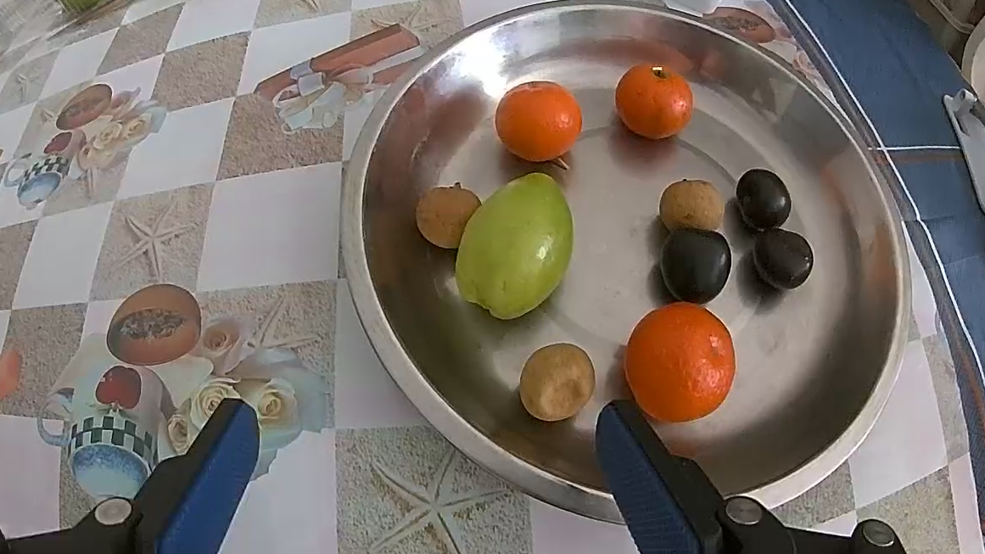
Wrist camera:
1. What horizontal direction, left or right, takes the tangerine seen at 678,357 to the green mango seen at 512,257 in this picture?
left
2. Is the tangerine found to the left or right of the small brown fruit seen at 447,208 in this wrist-cam image?
right
3. Keeping the metal tray seen at 819,353 where it is, which way must the green mango be moved to reach it, right or left?
right
4. Which way does the tangerine have to go in the picture to reach the green mango? Up or down?
up
5. Is the green mango less broad than 8 cm? Reply YES or NO.
YES
6. With respect to the picture, does the metal tray seen at 819,353 head down or up to reach the small brown fruit seen at 447,208?
up
